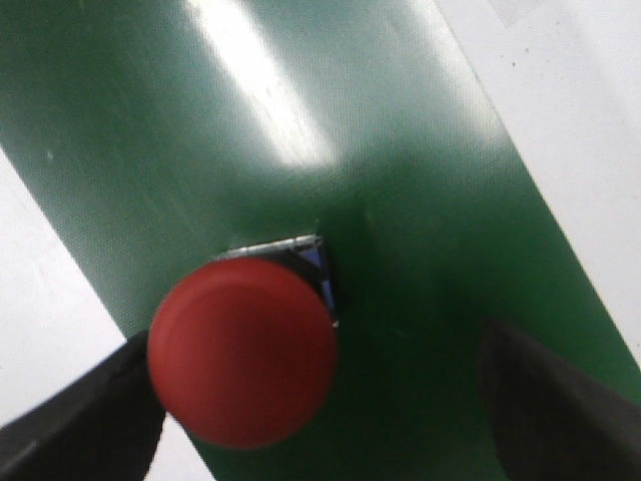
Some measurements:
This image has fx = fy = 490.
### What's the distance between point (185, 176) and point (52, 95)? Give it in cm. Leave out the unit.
5.2

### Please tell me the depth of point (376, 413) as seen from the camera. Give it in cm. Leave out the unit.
17.2

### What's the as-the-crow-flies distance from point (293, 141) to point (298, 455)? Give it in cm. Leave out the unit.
10.9

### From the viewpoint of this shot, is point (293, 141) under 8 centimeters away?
No.

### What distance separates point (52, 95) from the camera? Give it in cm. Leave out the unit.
16.8

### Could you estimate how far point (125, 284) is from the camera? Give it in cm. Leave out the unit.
17.3

